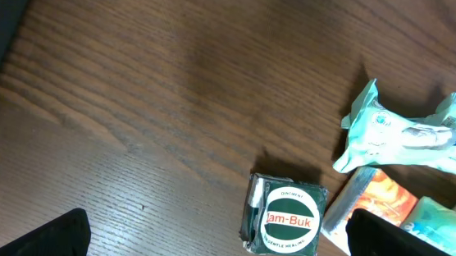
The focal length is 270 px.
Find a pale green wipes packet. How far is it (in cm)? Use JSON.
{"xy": [389, 139], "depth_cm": 21.2}
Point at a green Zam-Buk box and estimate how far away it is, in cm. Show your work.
Location: (284, 209)
Edges: (276, 254), (290, 179)
Span in the image = √((290 − 276)² + (254 − 179)²) = 76 px
Real span ≈ 6.2 cm
Distance = focal length × real span / span in the image = 270 × 6.2 / 76 = 22.0 cm
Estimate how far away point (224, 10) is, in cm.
23.4
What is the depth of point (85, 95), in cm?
22.7
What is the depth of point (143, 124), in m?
0.232
